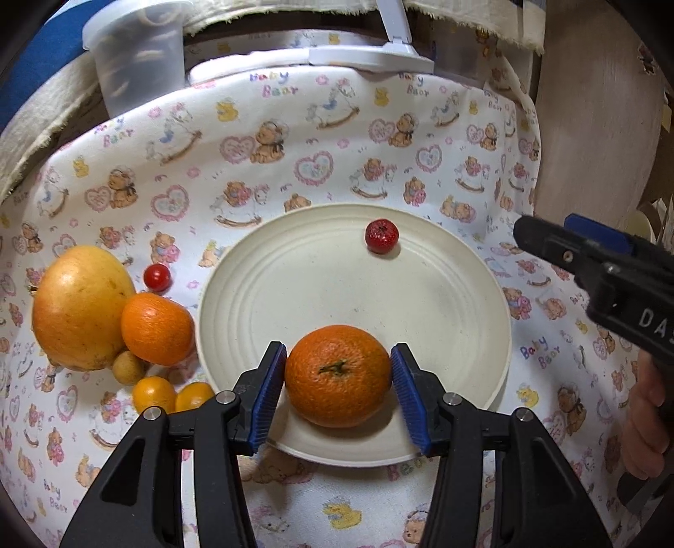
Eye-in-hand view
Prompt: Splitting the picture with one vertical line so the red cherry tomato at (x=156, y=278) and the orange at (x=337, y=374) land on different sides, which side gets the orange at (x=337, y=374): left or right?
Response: right

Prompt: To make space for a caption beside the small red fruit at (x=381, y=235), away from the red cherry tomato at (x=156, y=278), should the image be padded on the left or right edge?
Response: right

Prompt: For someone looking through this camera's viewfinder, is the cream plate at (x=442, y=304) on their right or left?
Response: right

